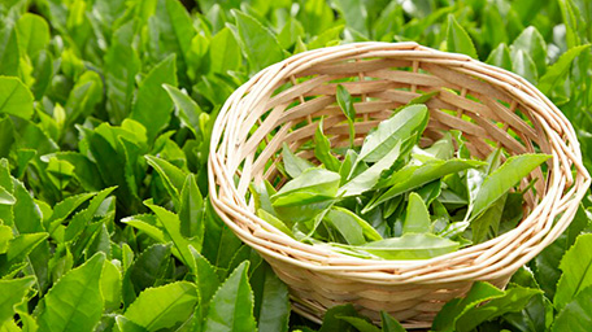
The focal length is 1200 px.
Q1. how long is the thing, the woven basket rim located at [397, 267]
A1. Approx. 20.0 cm.

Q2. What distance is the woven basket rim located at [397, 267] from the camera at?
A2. Approx. 59.1 cm.

